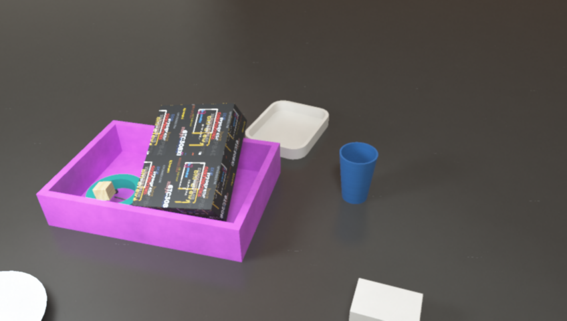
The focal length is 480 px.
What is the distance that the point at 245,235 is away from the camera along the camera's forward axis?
0.821 meters

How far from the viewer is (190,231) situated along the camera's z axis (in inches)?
31.76

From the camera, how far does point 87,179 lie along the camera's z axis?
97.3 cm

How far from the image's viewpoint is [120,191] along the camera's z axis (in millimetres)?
972

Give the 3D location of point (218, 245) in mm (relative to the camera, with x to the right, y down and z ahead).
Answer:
(-109, 144, 810)

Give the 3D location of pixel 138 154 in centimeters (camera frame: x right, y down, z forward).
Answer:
(-32.5, -1.3, 107.6)

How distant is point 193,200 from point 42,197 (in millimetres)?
288

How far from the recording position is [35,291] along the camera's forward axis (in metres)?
0.753

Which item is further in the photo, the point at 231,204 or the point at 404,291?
the point at 231,204

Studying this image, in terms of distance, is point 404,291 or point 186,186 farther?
point 186,186

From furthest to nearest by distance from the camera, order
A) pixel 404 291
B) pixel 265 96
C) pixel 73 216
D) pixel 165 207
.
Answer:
pixel 265 96 > pixel 73 216 > pixel 165 207 > pixel 404 291

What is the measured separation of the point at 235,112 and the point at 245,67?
0.615 m

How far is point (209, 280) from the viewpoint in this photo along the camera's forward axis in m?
0.789

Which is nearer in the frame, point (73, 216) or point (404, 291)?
point (404, 291)

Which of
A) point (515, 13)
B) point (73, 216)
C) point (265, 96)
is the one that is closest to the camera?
point (73, 216)

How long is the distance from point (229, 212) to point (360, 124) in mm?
431

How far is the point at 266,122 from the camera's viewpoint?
118.2 cm

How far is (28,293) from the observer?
2.477 ft

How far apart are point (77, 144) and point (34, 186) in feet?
0.519

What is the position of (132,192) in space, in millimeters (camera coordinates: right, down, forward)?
(-306, 64, 970)

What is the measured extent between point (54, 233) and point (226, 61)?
77.7 cm

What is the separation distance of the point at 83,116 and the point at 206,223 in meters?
0.612

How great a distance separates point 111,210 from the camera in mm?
829
